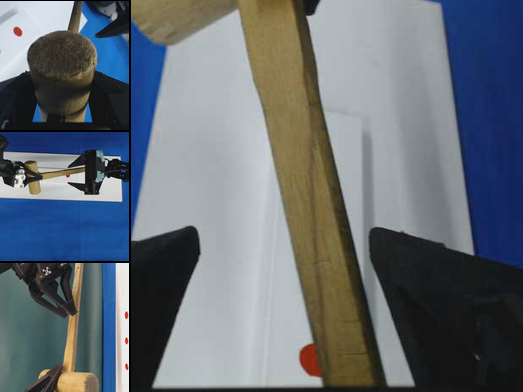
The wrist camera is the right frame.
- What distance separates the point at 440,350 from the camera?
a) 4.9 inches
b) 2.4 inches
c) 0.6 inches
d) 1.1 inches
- a) 4.9 inches
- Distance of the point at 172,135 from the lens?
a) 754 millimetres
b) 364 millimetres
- b) 364 millimetres
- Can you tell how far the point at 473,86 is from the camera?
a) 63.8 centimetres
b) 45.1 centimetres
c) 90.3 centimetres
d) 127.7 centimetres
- b) 45.1 centimetres
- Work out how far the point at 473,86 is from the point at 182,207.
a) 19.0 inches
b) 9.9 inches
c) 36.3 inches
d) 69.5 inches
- b) 9.9 inches
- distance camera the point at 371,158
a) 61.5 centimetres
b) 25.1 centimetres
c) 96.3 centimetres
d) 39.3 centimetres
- d) 39.3 centimetres
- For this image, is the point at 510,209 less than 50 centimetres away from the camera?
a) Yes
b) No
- a) Yes
